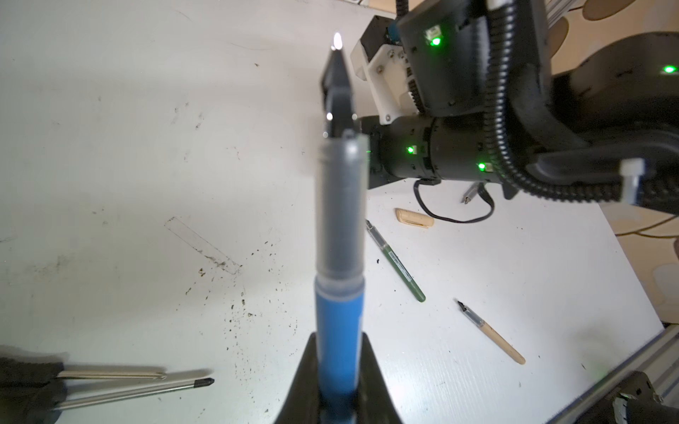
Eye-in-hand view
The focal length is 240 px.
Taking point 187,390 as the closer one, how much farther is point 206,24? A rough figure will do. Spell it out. Thirteen centimetres.
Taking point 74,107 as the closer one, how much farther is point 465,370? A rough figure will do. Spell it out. Five centimetres.
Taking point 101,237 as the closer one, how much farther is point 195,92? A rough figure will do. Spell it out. Eight centimetres.
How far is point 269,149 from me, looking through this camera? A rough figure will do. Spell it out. Thirty centimetres.
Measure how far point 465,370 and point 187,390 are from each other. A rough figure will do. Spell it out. Thirty-one centimetres.
